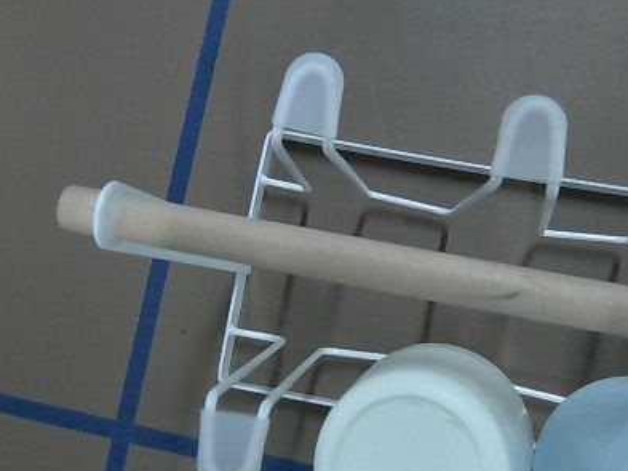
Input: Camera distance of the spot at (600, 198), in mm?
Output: ~360 millimetres.
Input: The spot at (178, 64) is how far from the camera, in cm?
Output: ~40.6 centimetres.
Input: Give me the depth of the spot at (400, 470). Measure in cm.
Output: ~21.0 centimetres.
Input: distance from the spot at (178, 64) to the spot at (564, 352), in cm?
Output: ~25.2 centimetres.
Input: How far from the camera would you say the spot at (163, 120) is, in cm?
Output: ~40.3 centimetres.
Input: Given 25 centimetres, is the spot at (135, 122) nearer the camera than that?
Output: No.
